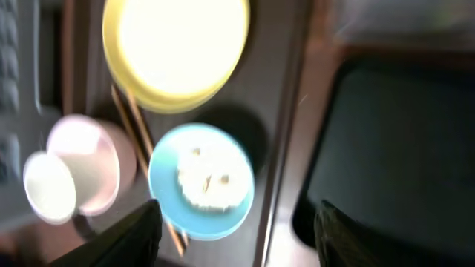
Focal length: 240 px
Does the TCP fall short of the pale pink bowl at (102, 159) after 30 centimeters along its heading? nope
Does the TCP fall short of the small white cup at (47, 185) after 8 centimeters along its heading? yep
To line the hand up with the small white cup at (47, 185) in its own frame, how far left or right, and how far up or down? The alignment correction needed for the small white cup at (47, 185) in gripper coordinates is 20.3 centimeters left and 8.8 centimeters down.
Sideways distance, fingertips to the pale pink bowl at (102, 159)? Taken left-right from the claw, the pale pink bowl at (102, 159) is located 16.1 centimeters left.
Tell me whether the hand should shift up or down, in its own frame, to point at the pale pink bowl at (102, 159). To aim directly at the pale pink bowl at (102, 159), the end effector must shift, in its own frame, down.
